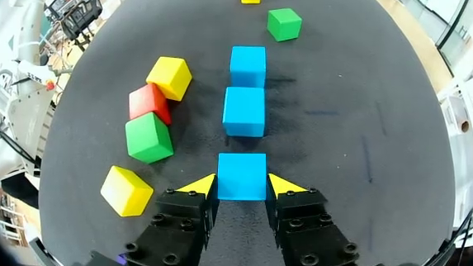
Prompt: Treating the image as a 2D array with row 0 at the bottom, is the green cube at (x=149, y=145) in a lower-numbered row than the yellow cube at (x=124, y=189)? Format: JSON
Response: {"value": "no"}

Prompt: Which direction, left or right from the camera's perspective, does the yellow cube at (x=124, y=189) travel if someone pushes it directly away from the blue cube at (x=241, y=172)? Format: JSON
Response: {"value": "left"}

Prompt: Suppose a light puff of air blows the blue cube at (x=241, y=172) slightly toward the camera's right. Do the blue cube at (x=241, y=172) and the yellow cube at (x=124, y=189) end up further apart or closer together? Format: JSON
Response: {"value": "further apart"}

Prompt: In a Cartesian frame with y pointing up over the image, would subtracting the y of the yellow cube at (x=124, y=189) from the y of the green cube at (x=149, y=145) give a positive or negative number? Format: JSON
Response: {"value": "positive"}

